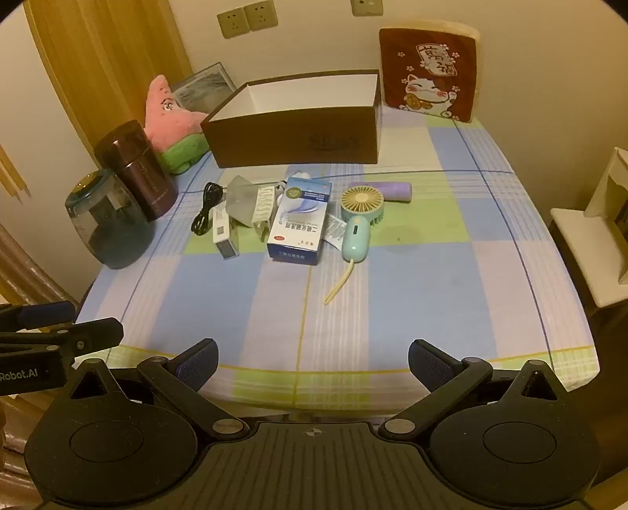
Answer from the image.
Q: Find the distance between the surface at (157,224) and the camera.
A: 51.9 centimetres.
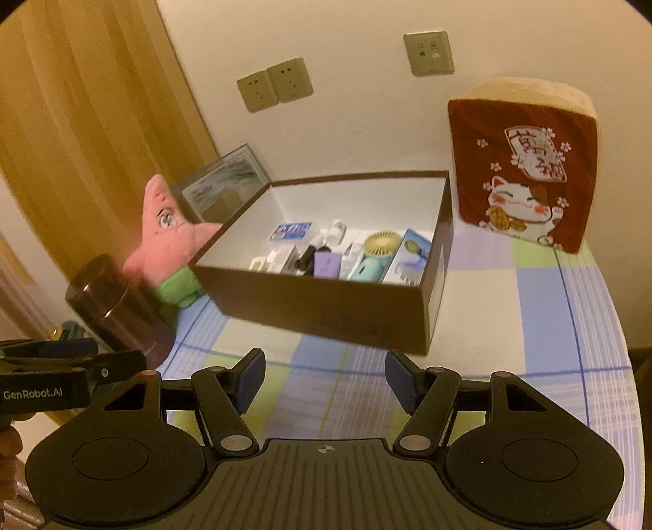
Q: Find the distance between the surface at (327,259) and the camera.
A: 48.6 centimetres.
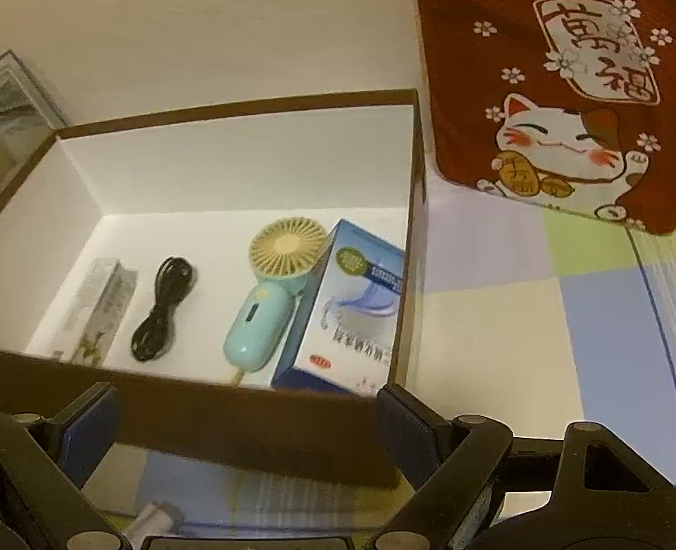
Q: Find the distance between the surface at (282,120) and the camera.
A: 39.9 centimetres.
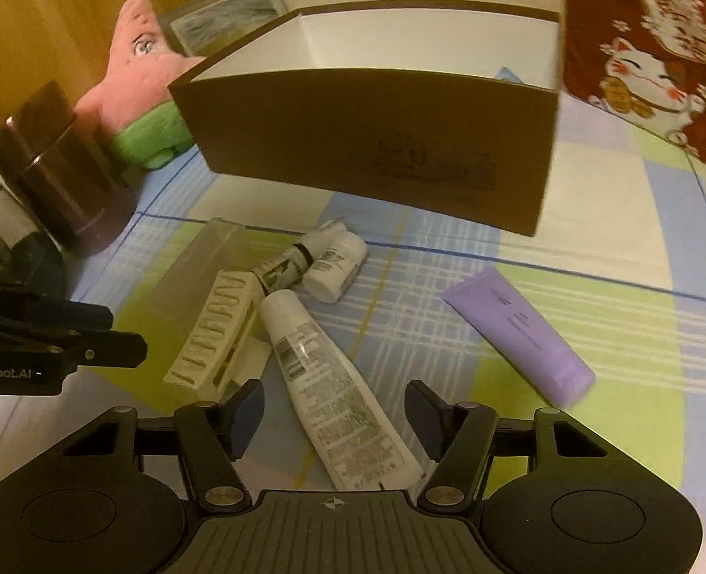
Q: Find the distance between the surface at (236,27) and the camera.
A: 48.9 centimetres.
